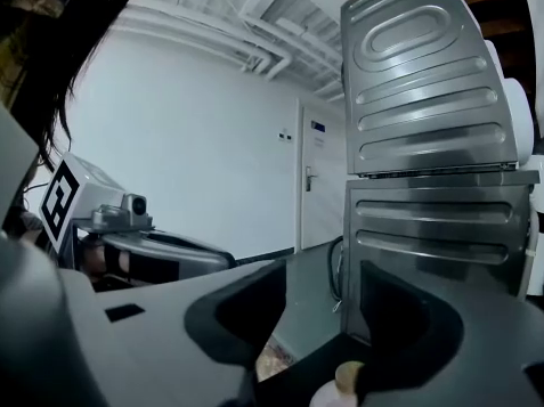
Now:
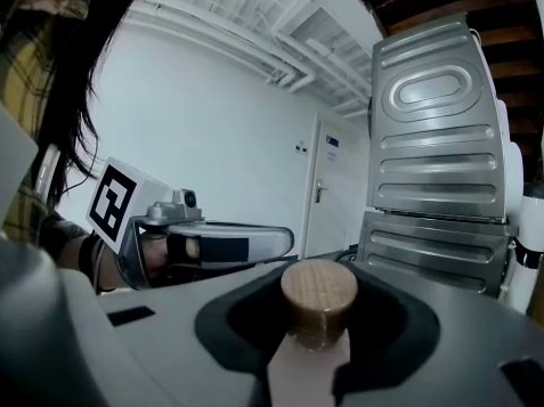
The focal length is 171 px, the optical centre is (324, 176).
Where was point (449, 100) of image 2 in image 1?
[428, 39]
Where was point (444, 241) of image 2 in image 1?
[447, 201]
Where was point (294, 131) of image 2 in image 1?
[276, 119]
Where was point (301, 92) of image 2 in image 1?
[280, 79]
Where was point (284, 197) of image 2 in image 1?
[272, 189]
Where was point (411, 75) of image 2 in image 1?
[382, 23]
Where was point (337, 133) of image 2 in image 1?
[322, 118]
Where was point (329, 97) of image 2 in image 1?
[310, 81]
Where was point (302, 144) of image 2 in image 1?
[286, 131]
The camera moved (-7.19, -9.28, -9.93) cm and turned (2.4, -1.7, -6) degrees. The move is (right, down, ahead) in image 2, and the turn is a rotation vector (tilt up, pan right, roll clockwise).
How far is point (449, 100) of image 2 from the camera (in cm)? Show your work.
In image 1: (428, 39)
Lens distortion: too large to triangulate
Depth by eye ≈ 48.1 cm
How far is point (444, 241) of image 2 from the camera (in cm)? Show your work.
In image 1: (447, 201)
Lens distortion: too large to triangulate
Depth by eye ≈ 44.6 cm
